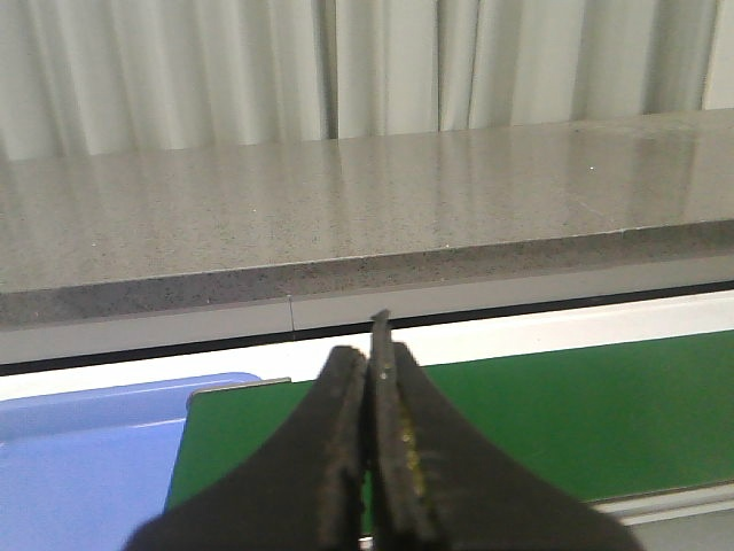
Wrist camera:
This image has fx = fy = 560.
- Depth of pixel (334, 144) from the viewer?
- roughly 114.6 cm
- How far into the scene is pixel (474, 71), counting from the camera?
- roughly 116.3 cm
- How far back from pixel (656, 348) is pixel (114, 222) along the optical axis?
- roughly 27.8 cm
